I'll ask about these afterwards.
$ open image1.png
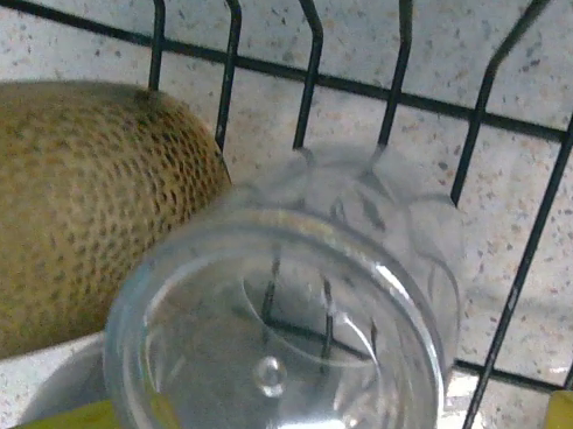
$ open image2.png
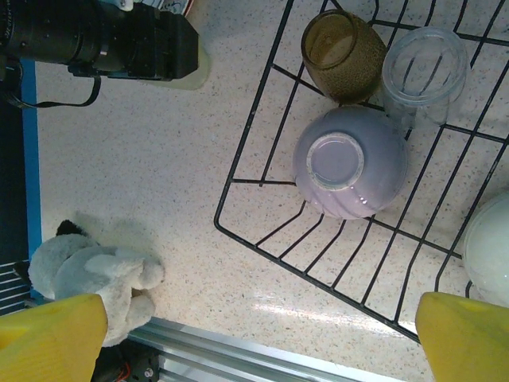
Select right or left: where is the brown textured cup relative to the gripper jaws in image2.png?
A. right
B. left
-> A.
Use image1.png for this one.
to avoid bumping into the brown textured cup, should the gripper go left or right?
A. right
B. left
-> A.
